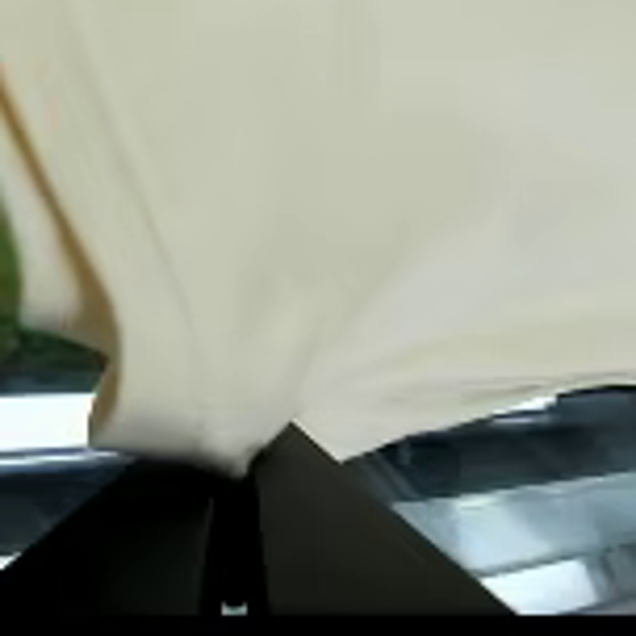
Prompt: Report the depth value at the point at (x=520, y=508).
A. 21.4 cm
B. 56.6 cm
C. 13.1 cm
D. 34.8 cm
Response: D.

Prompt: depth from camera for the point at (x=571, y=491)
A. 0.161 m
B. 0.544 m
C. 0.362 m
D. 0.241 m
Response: C.

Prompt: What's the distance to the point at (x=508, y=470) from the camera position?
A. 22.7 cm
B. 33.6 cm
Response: B.

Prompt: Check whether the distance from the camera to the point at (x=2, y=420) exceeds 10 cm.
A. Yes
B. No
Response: A.

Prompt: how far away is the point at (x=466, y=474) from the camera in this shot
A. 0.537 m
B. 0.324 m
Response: B.

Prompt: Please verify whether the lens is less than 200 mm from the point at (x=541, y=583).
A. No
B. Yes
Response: A.

